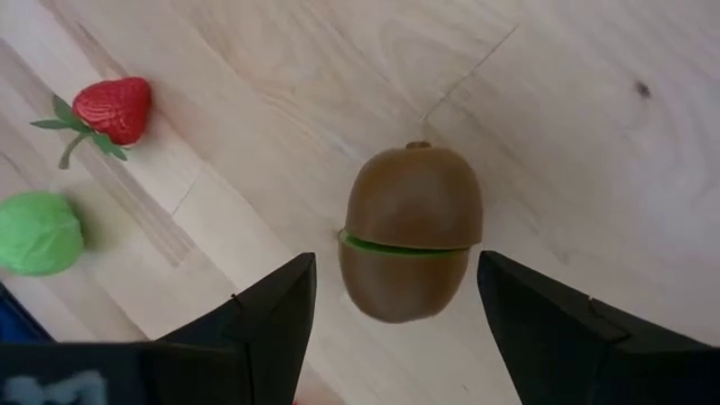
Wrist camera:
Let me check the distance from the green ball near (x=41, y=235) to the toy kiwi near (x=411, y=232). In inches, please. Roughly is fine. Around 8 in
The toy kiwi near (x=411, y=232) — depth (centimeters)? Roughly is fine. Around 12 cm
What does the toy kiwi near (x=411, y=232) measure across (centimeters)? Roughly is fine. Around 4 cm
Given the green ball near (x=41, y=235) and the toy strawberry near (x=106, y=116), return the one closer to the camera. The toy strawberry
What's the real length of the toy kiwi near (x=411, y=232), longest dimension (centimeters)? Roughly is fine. Around 6 cm
